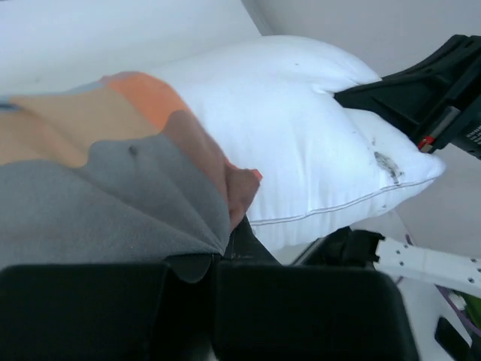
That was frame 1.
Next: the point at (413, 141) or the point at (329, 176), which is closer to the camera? the point at (329, 176)
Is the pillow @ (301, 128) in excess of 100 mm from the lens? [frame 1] yes
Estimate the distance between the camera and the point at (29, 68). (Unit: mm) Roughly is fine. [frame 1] 487 mm
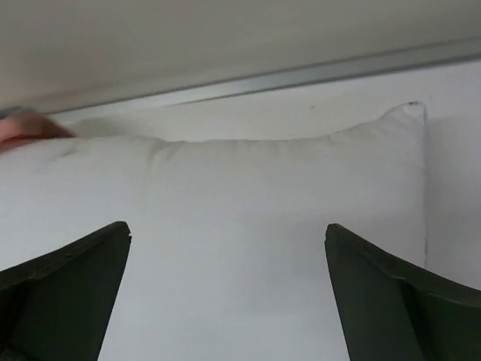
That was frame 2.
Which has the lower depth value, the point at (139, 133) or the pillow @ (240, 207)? the pillow @ (240, 207)
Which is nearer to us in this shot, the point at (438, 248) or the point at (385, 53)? the point at (438, 248)
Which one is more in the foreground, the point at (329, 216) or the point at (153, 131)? the point at (329, 216)
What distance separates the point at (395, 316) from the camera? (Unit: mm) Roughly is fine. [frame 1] 31 mm
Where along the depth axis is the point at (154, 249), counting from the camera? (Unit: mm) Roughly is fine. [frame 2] 317 mm
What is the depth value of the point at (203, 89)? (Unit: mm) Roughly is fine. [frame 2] 501 mm
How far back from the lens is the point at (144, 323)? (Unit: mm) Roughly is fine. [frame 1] 33 mm
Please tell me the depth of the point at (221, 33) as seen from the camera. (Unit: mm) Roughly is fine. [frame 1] 700 mm
